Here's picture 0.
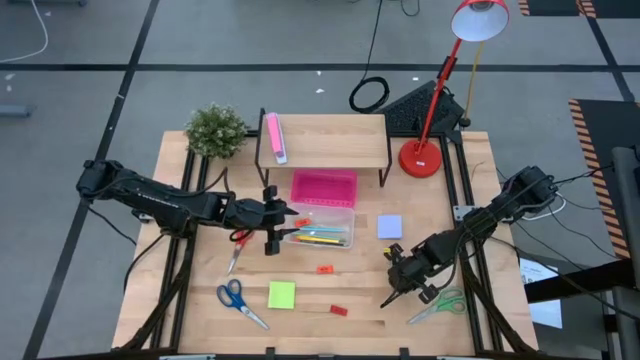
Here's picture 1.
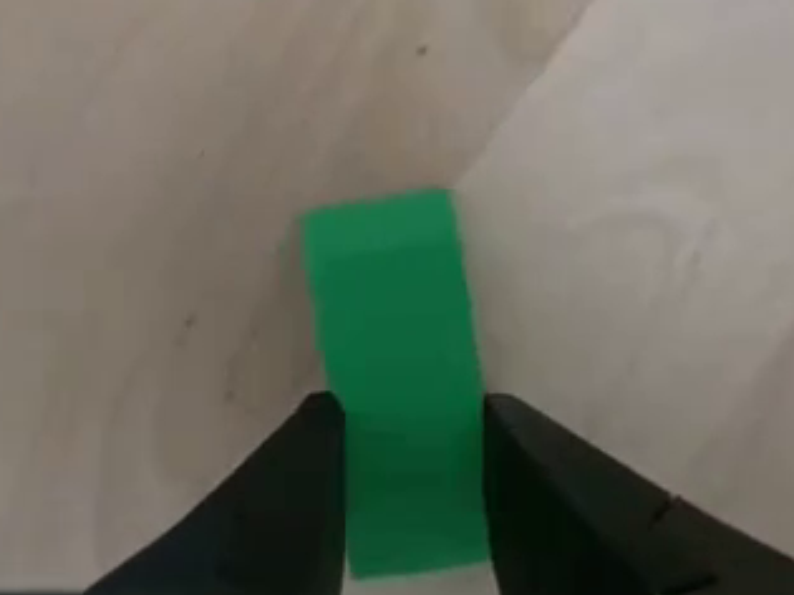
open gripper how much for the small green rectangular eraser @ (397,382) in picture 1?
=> Best guess: 19 millimetres.
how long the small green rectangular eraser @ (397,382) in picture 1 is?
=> About 48 millimetres, I think.
